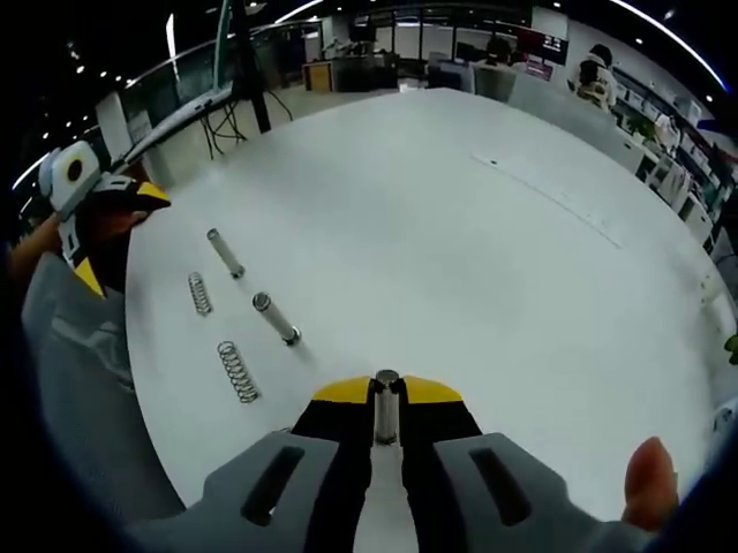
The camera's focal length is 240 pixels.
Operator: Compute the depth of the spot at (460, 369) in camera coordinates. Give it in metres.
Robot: It's 0.162 m away.
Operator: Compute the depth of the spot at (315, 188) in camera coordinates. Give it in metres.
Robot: It's 0.311 m away.
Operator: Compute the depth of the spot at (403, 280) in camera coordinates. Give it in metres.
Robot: It's 0.213 m away.
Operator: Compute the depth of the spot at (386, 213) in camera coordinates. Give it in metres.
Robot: It's 0.270 m away.
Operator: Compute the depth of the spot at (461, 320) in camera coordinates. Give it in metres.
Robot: It's 0.186 m away.
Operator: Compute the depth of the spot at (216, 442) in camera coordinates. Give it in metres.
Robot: It's 0.123 m away.
